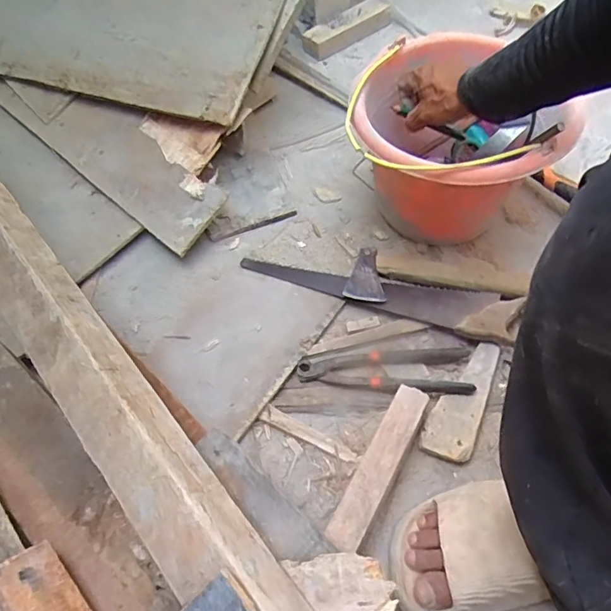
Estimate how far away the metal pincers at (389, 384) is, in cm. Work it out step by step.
Edges: (301, 360), (461, 360)
True span ≈ 20.8 cm
Apparent span = 461 - 301 = 160 px
Focal length ≈ 500 px
Distance = focal length * true span / apparent span = 500 * 20.8 / 160 = 65.0 cm
